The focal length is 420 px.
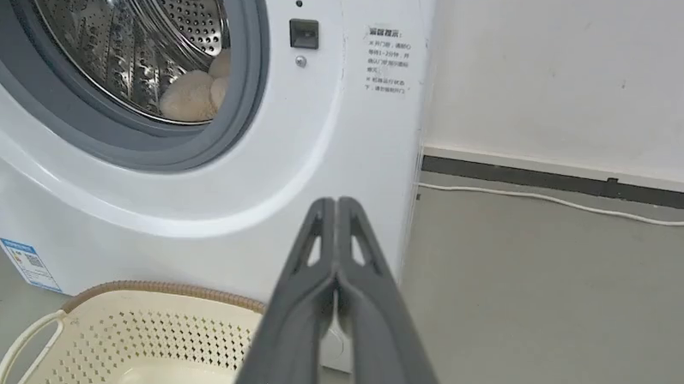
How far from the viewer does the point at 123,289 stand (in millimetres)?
532

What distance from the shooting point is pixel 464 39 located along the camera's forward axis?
2.560ft

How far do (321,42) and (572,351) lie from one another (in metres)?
0.596

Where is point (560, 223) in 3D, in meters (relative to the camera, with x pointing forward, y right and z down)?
(0.846, 0.431, 0.061)

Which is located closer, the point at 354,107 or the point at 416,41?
the point at 416,41

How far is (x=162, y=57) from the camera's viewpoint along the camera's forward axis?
25.28 inches

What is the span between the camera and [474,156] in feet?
3.006

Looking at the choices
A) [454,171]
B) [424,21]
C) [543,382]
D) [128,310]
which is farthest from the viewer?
[454,171]

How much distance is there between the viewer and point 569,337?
0.658 metres

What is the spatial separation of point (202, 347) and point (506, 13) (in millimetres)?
734

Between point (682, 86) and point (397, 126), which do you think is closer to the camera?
point (397, 126)

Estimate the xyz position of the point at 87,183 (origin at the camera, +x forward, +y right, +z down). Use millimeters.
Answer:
(499, -312, -10)

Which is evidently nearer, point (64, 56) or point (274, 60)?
point (274, 60)

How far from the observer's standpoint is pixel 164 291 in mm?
533

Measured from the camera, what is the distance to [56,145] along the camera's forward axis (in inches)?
18.70

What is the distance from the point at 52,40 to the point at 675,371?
94.8 cm

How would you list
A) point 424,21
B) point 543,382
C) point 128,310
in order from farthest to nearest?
point 543,382
point 128,310
point 424,21

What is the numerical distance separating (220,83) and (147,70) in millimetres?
116

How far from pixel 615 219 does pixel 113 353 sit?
3.029ft

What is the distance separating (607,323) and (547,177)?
32.6cm

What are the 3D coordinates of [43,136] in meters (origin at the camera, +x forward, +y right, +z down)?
(0.472, -0.350, -0.065)

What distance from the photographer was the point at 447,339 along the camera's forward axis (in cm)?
65.3

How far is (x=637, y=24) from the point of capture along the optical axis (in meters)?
0.697
